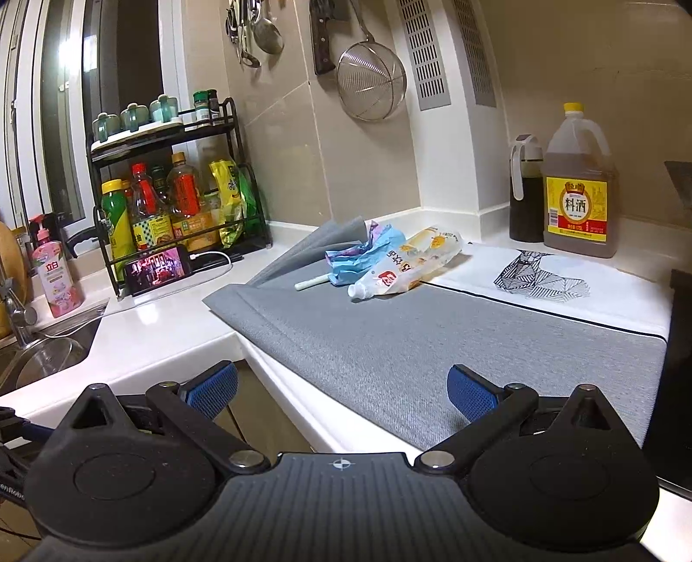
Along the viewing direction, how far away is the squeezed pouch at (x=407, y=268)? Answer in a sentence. I'd estimate 0.418 meters.
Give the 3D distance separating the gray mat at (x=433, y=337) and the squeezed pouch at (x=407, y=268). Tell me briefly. Somewhere around 0.151 meters.
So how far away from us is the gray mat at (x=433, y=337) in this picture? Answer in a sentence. The depth is 0.285 meters.
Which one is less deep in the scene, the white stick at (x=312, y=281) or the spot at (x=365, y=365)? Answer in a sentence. The spot at (x=365, y=365) is closest.
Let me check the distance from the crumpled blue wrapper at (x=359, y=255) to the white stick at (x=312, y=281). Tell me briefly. Just about 0.078 meters.
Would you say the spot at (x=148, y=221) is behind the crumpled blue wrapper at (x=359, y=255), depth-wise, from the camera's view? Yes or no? yes
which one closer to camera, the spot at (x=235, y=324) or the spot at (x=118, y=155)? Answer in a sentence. It looks like the spot at (x=235, y=324) is nearer.
